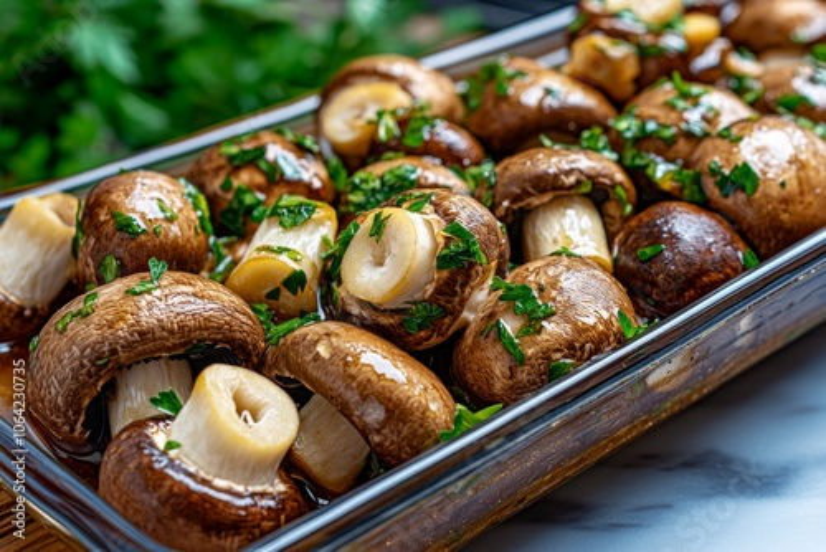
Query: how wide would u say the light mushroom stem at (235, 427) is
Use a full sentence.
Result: In reality, the light mushroom stem at (235, 427) is 19 mm wide.
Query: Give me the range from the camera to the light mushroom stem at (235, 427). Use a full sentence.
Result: Along the camera's viewing axis, the light mushroom stem at (235, 427) is 298 mm out.
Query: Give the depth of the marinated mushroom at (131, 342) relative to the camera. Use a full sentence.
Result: The depth of the marinated mushroom at (131, 342) is 313 mm.
